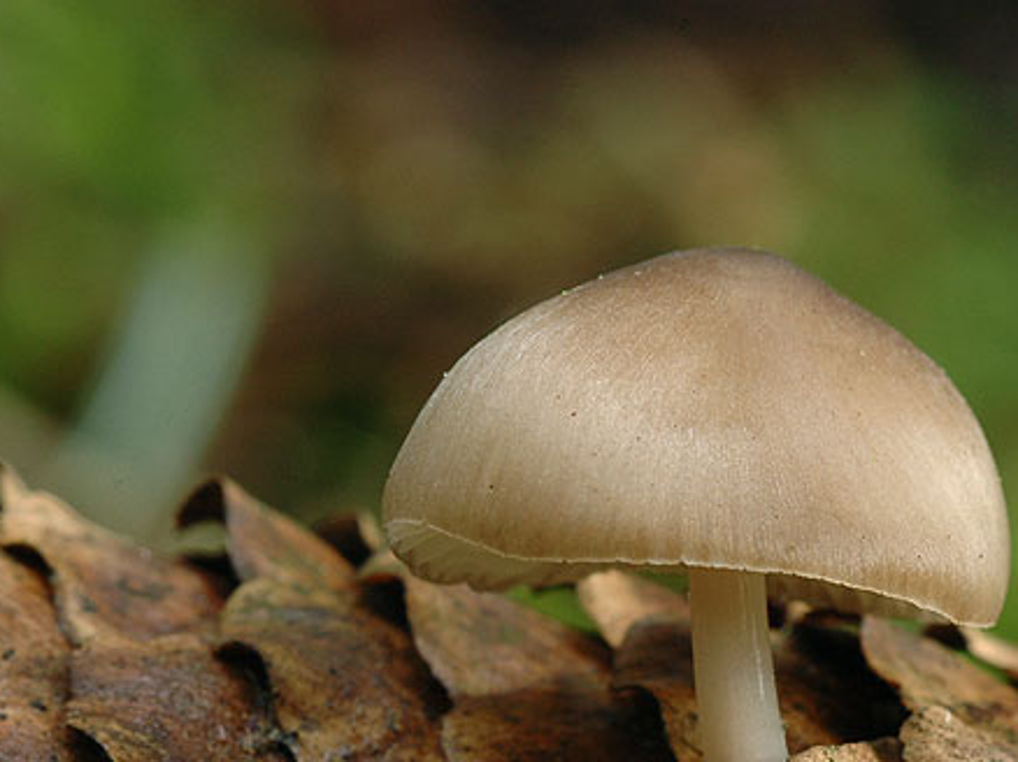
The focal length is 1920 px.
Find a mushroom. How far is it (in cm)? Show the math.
Pixel: (712, 486)
Edges: (475, 347), (991, 619)
Apparent span = sqrt((991 - 475)**2 + (619 - 347)**2) = 583 px
Actual span ~ 2.3 cm
Depth = focal length * actual span / apparent span = 1920 * 2.3 / 583 = 7.6 cm
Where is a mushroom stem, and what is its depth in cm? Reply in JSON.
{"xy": [749, 758], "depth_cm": 7.9}
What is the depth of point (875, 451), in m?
0.08
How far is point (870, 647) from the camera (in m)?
0.09
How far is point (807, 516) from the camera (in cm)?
7.4
